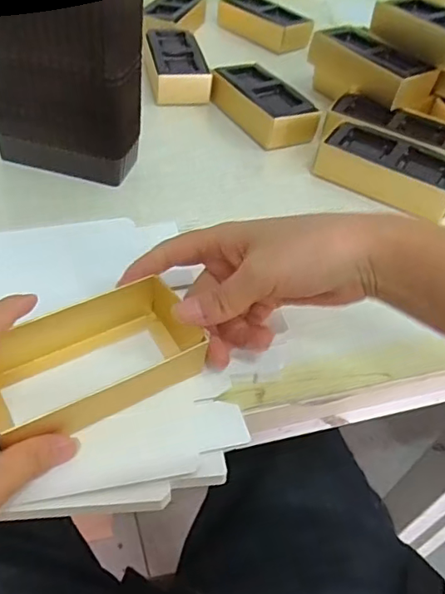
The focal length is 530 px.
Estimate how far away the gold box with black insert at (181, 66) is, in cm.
56.6
